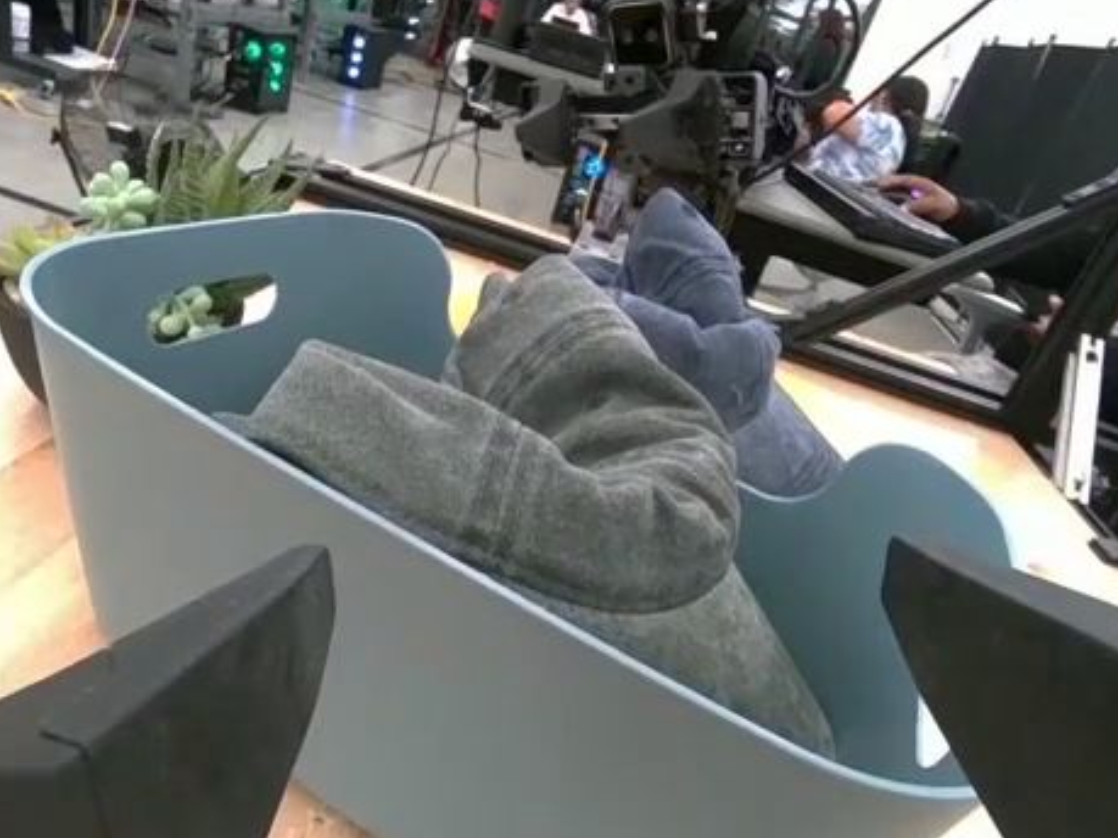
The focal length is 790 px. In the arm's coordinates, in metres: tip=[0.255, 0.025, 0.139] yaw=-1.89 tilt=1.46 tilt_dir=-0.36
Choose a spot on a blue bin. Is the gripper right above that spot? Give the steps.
Blue bin: pixel (507, 746)
Spot straight below the gripper: below the image
Offset right in the image ≈ 0.006 m
Offset up in the image ≈ 0.035 m
Image right, in the arm's axes = (cos(yaw), sin(yaw)) = (cos(-1.89), sin(-1.89)) = (-0.314, -0.949)
Image up, in the arm's axes = (-sin(yaw), cos(yaw)) = (0.949, -0.314)
Move = offset right × image right + offset up × image up = 0.006 × (-0.314, -0.949) + 0.035 × (0.949, -0.314) = (0.031, -0.017) m
Target = tip + move = (0.255, 0.025) + (0.031, -0.017) = (0.286, 0.008) m
Length of the move = √(0.031² + (-0.017)²) = 0.035 m
Lined up (within 0.02 m)? 0.035 ≥ 0.02, so no
